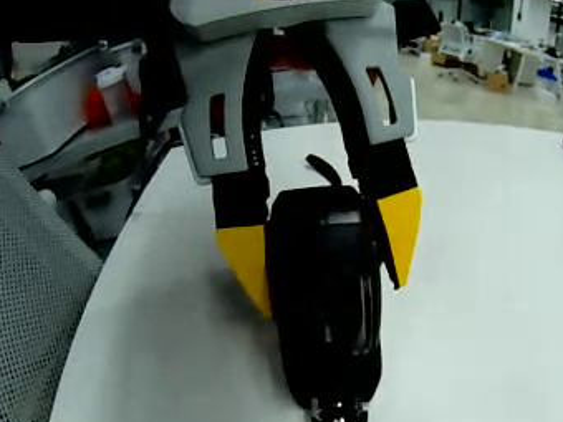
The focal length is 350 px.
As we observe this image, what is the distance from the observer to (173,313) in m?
0.218

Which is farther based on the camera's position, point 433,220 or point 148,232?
point 148,232

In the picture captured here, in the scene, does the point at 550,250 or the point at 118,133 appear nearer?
the point at 550,250

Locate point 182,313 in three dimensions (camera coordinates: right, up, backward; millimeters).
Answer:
(-66, -64, -217)

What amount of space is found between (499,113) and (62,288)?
10.838 ft

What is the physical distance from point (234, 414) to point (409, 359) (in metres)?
0.097

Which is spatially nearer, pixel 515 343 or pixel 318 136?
pixel 515 343

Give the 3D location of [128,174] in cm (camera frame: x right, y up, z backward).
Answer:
(-61.4, 16.7, -131.3)

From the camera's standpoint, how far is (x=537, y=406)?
0.389ft

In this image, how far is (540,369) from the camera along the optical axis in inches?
5.32

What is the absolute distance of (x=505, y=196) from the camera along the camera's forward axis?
11.49 inches

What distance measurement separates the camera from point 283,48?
154mm

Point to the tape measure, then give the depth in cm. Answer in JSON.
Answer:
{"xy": [325, 308], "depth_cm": 12.5}

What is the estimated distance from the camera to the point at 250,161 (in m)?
0.149

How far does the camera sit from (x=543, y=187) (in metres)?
0.297

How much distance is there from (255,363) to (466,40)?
16.072 ft

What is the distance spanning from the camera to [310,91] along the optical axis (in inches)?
42.95

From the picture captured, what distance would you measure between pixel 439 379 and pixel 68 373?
233 mm
